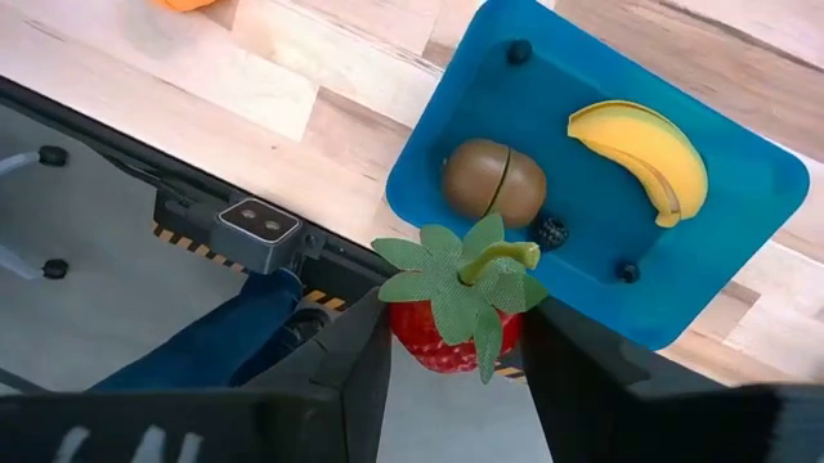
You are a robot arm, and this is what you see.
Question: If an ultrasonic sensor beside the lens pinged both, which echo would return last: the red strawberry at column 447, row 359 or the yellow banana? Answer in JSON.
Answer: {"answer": "the yellow banana"}

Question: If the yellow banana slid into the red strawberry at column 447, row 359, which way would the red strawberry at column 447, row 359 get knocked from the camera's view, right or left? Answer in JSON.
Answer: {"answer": "left"}

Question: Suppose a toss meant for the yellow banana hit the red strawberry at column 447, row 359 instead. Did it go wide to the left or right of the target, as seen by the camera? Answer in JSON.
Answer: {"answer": "left"}

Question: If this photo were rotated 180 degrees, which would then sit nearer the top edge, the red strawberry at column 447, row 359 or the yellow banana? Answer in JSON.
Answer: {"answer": "the red strawberry"}

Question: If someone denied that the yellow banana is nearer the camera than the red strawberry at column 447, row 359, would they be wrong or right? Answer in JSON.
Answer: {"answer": "right"}

